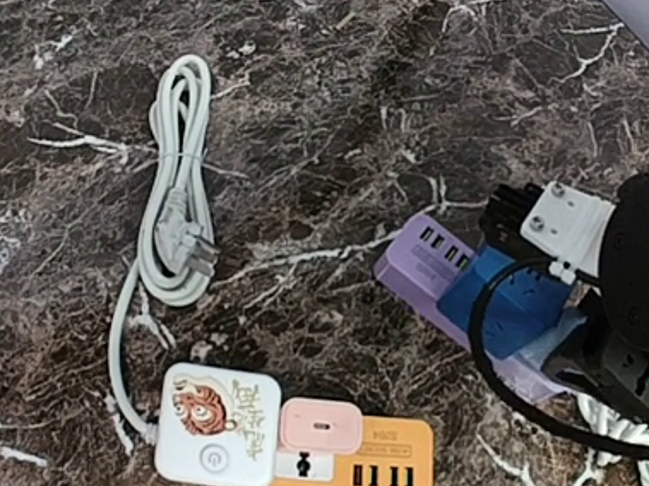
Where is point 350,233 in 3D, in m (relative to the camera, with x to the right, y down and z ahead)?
(0.019, -0.007, 0.424)

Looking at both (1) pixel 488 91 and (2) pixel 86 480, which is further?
(1) pixel 488 91

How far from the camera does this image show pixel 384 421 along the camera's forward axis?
1.119 ft

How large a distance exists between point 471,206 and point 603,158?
16.6 cm

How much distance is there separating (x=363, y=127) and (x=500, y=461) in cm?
27.5

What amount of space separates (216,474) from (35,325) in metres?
0.17

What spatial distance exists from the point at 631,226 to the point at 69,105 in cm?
40.1

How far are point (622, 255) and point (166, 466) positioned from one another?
0.697 ft

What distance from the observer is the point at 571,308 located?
0.34 m

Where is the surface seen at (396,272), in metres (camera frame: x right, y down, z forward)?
(0.048, 0.020, 0.387)

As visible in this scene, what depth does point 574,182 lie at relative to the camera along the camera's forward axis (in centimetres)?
49.1

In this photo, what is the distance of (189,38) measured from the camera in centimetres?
47.0

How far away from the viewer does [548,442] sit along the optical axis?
0.38 meters

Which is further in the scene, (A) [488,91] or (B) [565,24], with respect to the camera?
(B) [565,24]

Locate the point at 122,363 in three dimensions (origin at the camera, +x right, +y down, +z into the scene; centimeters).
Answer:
(-12.9, 7.6, 35.3)

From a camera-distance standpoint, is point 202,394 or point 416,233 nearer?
point 202,394

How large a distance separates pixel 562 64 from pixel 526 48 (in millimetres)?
43

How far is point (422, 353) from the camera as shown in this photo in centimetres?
39.6

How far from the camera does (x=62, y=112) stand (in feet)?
1.37

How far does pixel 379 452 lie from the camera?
331mm

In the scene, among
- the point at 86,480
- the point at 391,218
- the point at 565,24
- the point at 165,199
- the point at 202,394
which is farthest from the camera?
the point at 565,24

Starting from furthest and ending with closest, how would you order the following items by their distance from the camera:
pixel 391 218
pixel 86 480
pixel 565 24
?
pixel 565 24
pixel 391 218
pixel 86 480

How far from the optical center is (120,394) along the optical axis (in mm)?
336
